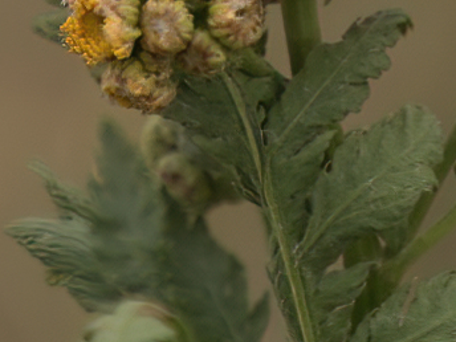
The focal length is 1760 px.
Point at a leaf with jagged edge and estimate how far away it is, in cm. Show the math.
Position in the image: (146, 256)
Opposite edges: (43, 174), (257, 341)
Size in pixels = √((257 - 43)² + (341 - 174)²) = 271 px
True size ≈ 2.5 cm
Distance = focal length · true size / size in pixels = 1760 · 2.5 / 271 = 16.2 cm
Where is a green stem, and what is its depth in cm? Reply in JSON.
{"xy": [454, 157], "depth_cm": 15.4}
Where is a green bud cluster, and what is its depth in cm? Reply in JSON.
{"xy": [155, 7], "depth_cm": 12.9}
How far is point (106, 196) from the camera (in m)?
0.162
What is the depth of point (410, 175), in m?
0.143
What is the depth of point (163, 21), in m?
0.129
